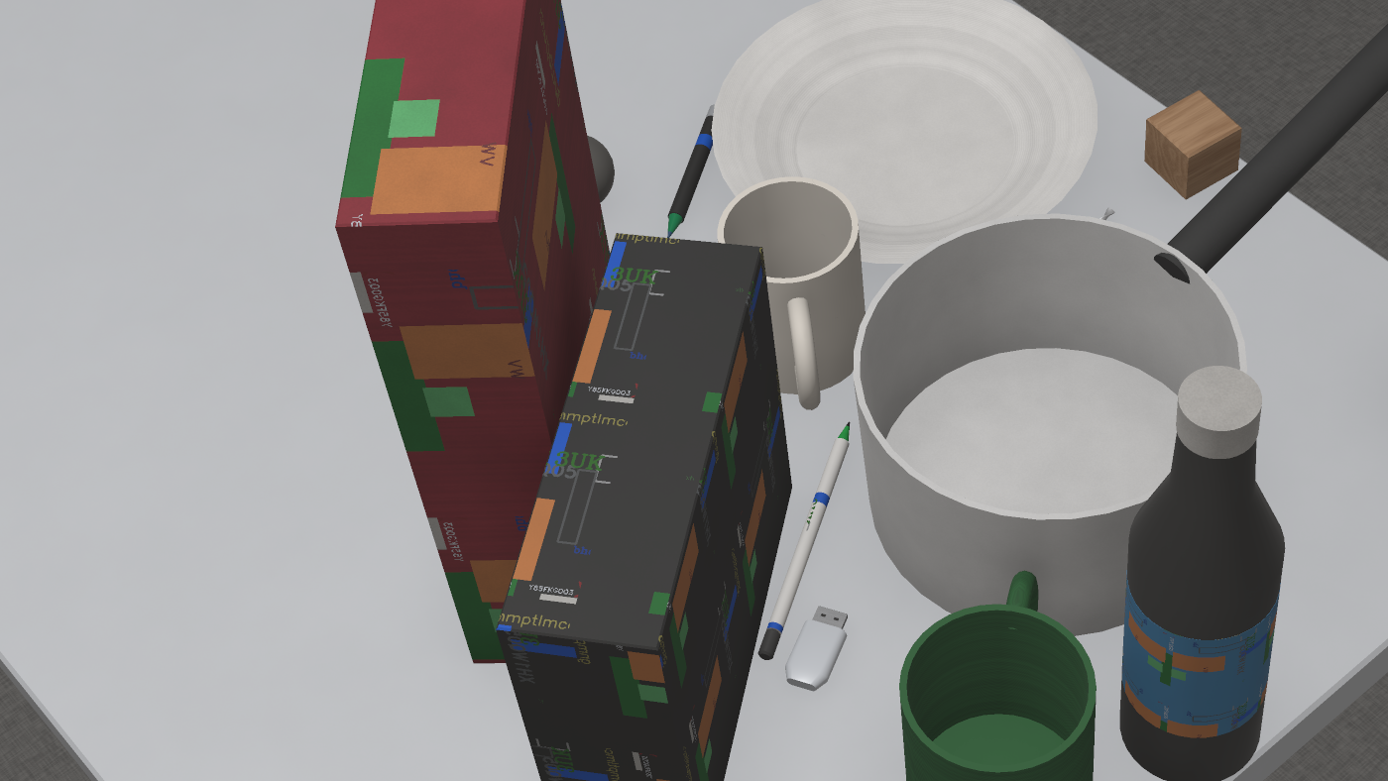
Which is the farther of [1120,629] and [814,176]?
[814,176]

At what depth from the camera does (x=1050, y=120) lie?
1336 millimetres

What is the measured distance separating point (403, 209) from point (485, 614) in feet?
0.854

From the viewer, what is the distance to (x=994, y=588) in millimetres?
1138

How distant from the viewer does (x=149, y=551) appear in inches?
48.87

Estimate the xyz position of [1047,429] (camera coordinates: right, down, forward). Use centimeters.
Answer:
(16.6, 1.8, 122.7)

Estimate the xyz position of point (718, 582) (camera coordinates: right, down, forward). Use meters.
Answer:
(0.010, 0.079, 1.073)

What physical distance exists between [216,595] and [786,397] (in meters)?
0.286

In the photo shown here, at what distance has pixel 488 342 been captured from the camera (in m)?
0.997

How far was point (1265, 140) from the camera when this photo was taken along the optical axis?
7.272 ft

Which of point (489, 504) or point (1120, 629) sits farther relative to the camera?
point (1120, 629)

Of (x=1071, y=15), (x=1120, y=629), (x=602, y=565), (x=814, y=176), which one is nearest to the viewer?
(x=602, y=565)

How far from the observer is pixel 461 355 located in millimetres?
1004

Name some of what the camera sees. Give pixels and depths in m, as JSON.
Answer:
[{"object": "mug", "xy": [998, 696], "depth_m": 1.124}, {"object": "box", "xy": [473, 265], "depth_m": 0.961}]

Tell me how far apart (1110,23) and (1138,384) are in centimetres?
114.1

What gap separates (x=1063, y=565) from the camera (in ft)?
3.652

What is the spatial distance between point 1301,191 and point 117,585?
1252mm

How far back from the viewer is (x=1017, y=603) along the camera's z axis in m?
1.084
